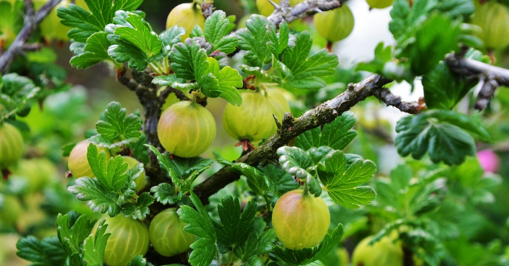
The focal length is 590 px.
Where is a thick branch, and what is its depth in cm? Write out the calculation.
Pixel: (295, 131)
Edges: (197, 193), (383, 77)
Apparent size = sqrt((383 - 197)^2 + (193 - 77)^2) = 219 px
Actual size: about 7.6 cm
Distance = focal length * actual size / apparent size = 590 * 7.6 / 219 = 20.5 cm
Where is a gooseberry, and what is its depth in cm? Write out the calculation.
Pixel: (300, 220)
Edges: (285, 193), (315, 245)
Apparent size = sqrt((315 - 285)^2 + (245 - 193)^2) = 60 px
Actual size: about 2.0 cm
Distance = focal length * actual size / apparent size = 590 * 2.0 / 60 = 19.7 cm
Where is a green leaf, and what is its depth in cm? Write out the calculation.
Pixel: (434, 138)
Edges: (396, 131), (474, 144)
Apparent size = sqrt((474 - 396)^2 + (144 - 131)^2) = 79 px
Actual size: about 2.6 cm
Distance = focal length * actual size / apparent size = 590 * 2.6 / 79 = 19.4 cm
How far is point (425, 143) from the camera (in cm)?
19.3
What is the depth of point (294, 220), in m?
0.196
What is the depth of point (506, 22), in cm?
26.9
